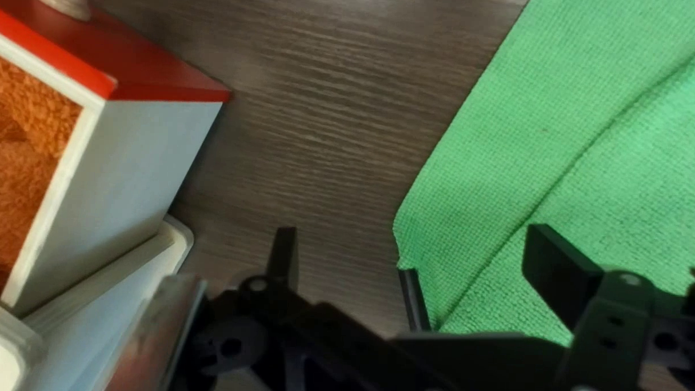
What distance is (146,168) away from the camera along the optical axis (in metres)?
0.181

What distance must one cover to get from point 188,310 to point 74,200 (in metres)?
0.079

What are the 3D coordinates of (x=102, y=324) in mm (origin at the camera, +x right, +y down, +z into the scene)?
(-117, 62, 199)

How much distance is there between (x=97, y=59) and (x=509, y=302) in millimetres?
212

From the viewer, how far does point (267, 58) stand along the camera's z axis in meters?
0.214

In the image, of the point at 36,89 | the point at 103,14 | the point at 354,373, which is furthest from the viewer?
the point at 103,14

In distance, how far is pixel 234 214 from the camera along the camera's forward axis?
0.779ft

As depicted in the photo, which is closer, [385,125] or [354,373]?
[354,373]

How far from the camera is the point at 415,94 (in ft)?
0.675

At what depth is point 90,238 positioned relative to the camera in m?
0.168

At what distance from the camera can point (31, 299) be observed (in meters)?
0.150

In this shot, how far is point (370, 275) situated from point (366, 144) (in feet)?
0.240

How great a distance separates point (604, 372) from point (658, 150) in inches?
6.02

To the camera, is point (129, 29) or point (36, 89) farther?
point (129, 29)

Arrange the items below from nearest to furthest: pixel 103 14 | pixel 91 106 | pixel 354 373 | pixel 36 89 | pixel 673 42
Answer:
pixel 354 373 < pixel 91 106 < pixel 36 89 < pixel 673 42 < pixel 103 14

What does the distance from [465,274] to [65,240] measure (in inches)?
7.07

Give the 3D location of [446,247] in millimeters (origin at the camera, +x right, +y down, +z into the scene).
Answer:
(51, 27, 219)

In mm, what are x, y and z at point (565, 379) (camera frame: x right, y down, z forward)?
(38, 32, 73)

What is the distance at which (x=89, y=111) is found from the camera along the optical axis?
0.135 meters

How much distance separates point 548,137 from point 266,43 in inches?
5.70

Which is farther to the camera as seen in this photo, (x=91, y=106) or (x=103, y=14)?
(x=103, y=14)

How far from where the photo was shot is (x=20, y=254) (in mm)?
143

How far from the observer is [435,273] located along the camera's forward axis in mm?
223
